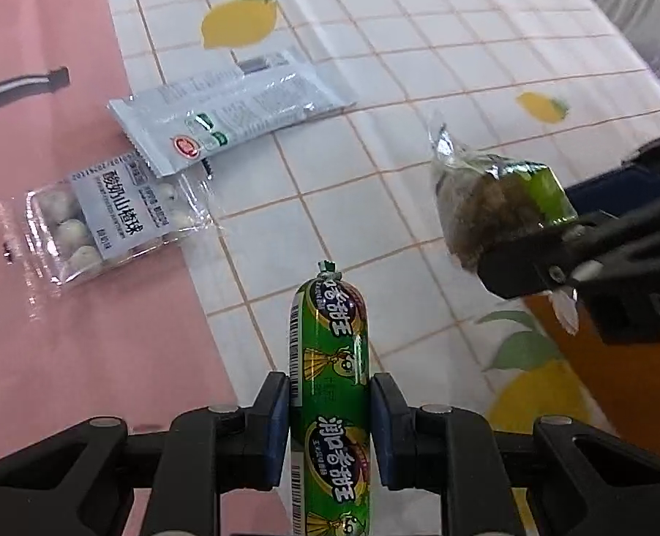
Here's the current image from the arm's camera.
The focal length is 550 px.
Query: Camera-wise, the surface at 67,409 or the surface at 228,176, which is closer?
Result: The surface at 67,409.
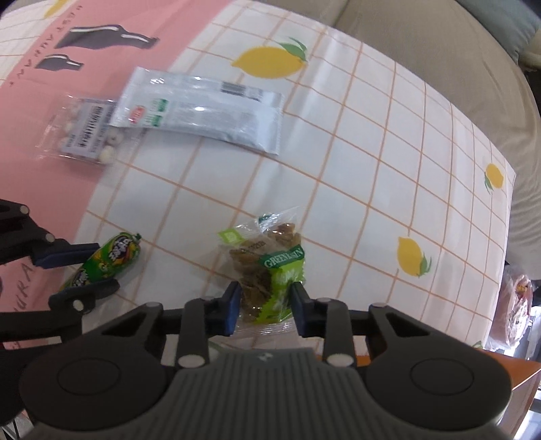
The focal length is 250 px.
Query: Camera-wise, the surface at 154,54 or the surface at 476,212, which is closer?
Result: The surface at 154,54.
